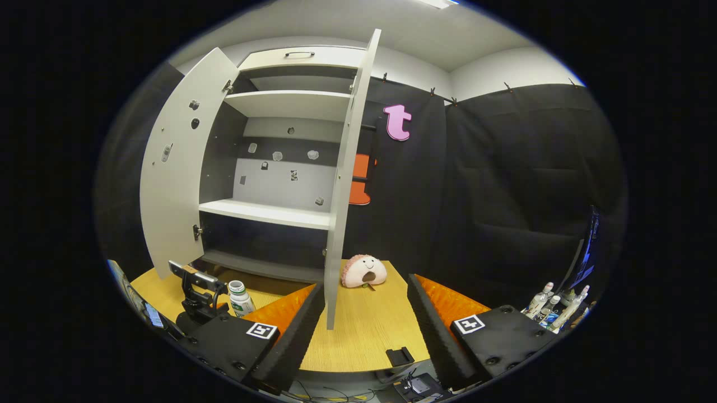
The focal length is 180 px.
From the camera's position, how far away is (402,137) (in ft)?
3.315

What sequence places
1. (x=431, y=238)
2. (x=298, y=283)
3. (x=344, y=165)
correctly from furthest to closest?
(x=431, y=238) > (x=298, y=283) > (x=344, y=165)

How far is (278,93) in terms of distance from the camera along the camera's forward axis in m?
0.459

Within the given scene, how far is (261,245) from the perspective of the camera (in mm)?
723

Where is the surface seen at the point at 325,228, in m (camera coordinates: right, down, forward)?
(-0.099, 0.077, 0.520)

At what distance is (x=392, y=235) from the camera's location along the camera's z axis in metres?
1.069

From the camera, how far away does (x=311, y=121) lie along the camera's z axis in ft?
2.419

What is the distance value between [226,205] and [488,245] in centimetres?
128.6

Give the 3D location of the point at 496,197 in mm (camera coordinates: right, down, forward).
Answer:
(771, -54, 783)

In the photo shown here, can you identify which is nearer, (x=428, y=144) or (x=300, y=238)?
(x=300, y=238)

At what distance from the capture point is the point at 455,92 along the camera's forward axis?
1.091 m

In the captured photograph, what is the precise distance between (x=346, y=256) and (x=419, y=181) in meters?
0.686

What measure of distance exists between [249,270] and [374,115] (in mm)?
1107

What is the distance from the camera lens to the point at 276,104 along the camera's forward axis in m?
0.556

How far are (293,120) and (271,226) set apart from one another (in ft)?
1.967

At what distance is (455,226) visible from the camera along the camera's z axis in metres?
1.010

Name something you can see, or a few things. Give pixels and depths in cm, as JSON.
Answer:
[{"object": "pink plush toy", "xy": [364, 271], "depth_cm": 73.7}]

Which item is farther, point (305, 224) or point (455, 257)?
point (455, 257)
